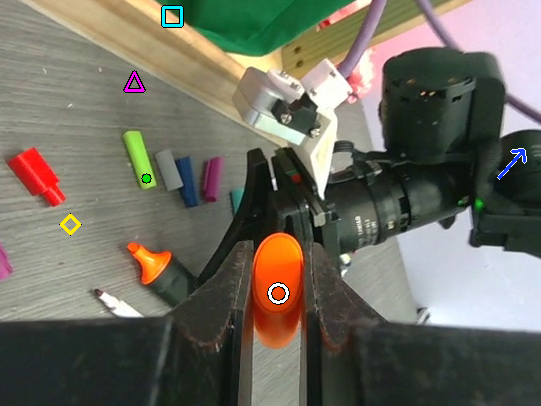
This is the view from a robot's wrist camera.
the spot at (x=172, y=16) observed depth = 294 mm
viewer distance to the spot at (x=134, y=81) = 322 mm
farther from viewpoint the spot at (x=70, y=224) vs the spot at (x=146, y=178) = The spot at (x=146, y=178)
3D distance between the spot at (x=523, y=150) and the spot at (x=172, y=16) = 257 mm
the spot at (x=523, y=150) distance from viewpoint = 267 mm
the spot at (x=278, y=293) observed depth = 117 mm
